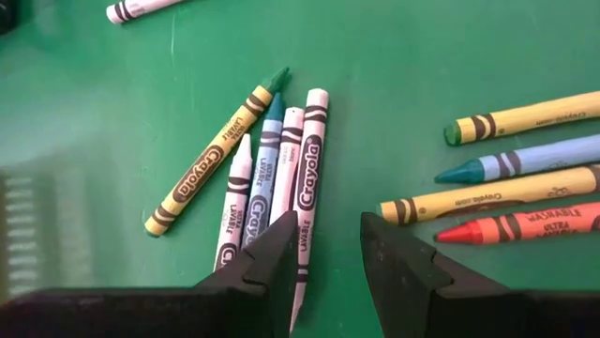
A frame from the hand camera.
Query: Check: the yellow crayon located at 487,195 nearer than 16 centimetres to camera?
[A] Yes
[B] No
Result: [A] Yes
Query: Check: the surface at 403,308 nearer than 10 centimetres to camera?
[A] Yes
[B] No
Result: [A] Yes
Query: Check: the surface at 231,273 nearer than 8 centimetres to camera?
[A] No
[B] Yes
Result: [B] Yes
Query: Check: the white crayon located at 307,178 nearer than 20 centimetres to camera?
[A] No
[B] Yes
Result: [B] Yes
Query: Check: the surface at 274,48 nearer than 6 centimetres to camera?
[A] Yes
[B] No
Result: [B] No
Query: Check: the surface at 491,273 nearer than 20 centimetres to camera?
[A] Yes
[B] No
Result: [A] Yes
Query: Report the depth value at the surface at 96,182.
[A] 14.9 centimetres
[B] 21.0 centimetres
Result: [A] 14.9 centimetres
